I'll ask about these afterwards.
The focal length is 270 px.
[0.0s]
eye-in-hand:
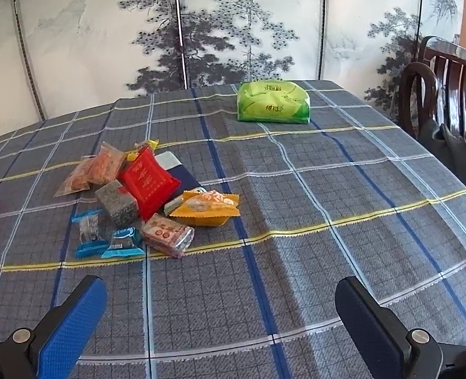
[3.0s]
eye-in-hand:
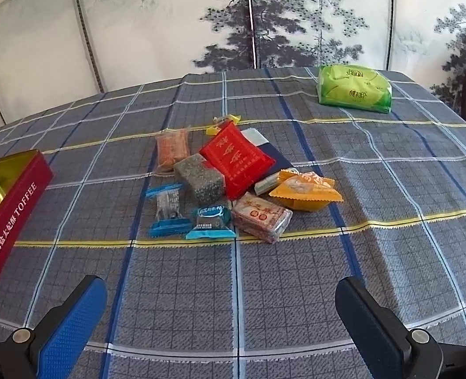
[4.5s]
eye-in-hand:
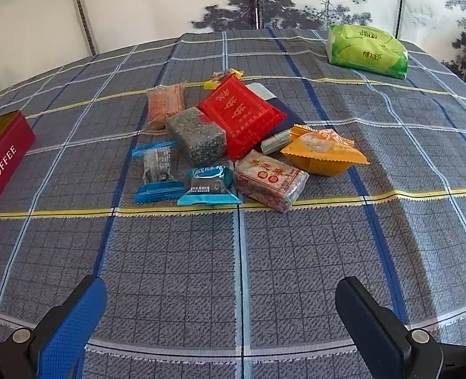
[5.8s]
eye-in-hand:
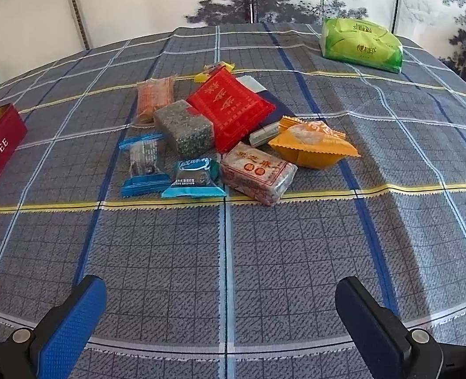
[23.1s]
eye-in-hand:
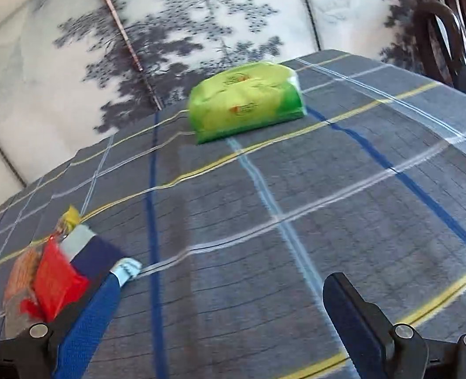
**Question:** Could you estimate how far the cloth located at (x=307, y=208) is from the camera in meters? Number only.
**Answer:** 0.196

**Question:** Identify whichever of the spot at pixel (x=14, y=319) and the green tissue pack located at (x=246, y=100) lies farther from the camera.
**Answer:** green tissue pack located at (x=246, y=100)

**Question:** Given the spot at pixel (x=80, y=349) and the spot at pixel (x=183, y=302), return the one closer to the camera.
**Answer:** spot at pixel (x=80, y=349)

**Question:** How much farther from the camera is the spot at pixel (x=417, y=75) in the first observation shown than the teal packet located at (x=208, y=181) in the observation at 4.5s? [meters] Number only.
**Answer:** 0.671

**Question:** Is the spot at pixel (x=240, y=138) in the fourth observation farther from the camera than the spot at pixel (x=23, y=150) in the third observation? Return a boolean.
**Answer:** false

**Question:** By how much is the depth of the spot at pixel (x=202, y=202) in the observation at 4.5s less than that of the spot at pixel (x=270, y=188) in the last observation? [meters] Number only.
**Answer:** 0.041

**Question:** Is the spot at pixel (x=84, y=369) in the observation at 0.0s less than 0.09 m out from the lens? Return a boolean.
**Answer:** false

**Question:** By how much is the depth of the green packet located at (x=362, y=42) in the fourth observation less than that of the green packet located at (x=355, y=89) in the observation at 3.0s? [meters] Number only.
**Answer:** 0.071

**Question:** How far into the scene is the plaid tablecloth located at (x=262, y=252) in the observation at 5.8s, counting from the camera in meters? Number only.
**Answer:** 0.174

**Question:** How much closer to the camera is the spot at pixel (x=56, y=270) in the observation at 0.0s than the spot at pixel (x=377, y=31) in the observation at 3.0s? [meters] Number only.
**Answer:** 0.454

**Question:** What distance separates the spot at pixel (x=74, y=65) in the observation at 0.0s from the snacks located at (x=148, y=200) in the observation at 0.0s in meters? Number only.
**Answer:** 0.647

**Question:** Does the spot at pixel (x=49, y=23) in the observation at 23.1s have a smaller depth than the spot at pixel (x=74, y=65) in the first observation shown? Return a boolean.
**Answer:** true

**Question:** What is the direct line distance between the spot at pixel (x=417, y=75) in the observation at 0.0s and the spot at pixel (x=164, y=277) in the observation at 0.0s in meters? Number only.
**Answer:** 1.183

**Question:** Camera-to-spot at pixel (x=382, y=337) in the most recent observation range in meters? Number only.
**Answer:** 0.062

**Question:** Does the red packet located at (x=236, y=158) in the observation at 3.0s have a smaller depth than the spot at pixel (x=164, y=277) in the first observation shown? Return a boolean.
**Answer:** false

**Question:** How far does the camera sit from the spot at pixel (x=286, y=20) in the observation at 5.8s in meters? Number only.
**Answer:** 0.657

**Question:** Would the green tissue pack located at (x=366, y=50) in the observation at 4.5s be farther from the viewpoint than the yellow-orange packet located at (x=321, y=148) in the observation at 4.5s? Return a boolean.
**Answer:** true

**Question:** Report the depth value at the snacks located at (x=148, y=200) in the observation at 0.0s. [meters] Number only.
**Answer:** 0.310

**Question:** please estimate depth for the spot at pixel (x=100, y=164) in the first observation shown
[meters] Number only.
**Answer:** 0.362

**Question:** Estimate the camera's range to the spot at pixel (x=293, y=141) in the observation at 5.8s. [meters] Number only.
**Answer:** 0.192

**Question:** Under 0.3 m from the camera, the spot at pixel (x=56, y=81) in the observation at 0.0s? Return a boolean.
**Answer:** false

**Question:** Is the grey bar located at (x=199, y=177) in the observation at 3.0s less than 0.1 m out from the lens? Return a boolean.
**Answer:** false

